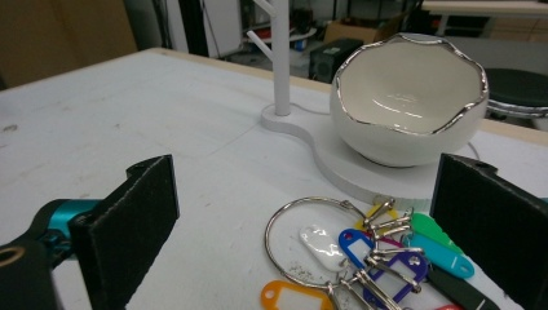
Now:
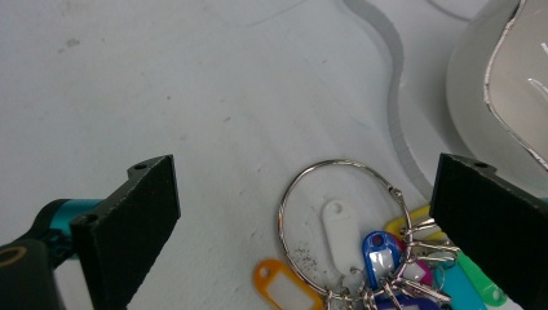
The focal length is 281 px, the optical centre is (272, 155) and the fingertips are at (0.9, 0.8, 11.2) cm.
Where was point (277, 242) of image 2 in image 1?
[272, 268]
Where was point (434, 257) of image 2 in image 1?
[395, 229]
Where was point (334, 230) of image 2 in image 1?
[314, 245]
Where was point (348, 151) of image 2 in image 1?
[302, 195]
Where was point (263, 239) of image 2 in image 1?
[259, 271]
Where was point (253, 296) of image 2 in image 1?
out of view
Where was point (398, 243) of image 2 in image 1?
[365, 233]
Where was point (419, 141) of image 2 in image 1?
[344, 170]
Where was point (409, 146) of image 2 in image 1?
[342, 177]
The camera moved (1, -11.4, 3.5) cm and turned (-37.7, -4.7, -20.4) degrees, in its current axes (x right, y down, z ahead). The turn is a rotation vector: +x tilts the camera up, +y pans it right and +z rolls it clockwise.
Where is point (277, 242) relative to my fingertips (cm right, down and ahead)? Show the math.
Match in image 1: (272, 268)
Lens distortion: small
Corrected for the turn = (272, 268) rotated by (37.7, 4.7, 20.4) degrees = (290, 77)
Shift in y = 77 − 242 = -165 px
Pixels from centre = 77 − 155 = -78 px
Depth = (focal length × move down − pixels from centre × move ahead) / shift = (281 × (-11.4) − (-78) × 3.5) / (-165) = (-3203.4 − (-273)) / (-165) = -2930.4 / (-165) = 17.8 cm
Right of the camera = (x − centre x) × depth / focal length = (277 − 272) × 17.8 / 281 = 0.3 cm
Down from the camera = (y − centre y) × depth / focal length = (242 − 155) × 17.8 / 281 = 5.5 cm
From the fingertips = (right, down, depth) − fingertips = (0.3, 5.5, 17.8) − (0.9, 0.8, 11.2) = (-0.6, 4.7, 6.6) cm
Between the fingers? no
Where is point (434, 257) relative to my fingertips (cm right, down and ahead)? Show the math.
Match in image 1: (395, 229)
Lens distortion: small
Corrected for the turn = (395, 229) rotated by (37.7, 4.7, 20.4) degrees = (422, 86)
Shift in y = 86 − 257 = -171 px
Pixels from centre = 86 − 155 = -69 px
Depth = (focal length × move down − pixels from centre × move ahead) / shift = (281 × (-11.4) − (-69) × 3.5) / (-171) = (-3203.4 − (-241.5)) / (-171) = -2961.9 / (-171) = 17.3 cm
Right of the camera = (x − centre x) × depth / focal length = (434 − 272) × 17.3 / 281 = 10.0 cm
Down from the camera = (y − centre y) × depth / focal length = (257 − 155) × 17.3 / 281 = 6.3 cm
From the fingertips = (right, down, depth) − fingertips = (10.0, 6.3, 17.3) − (0.9, 0.8, 11.2) = (9.1, 5.5, 6.1) cm
Between the fingers? no
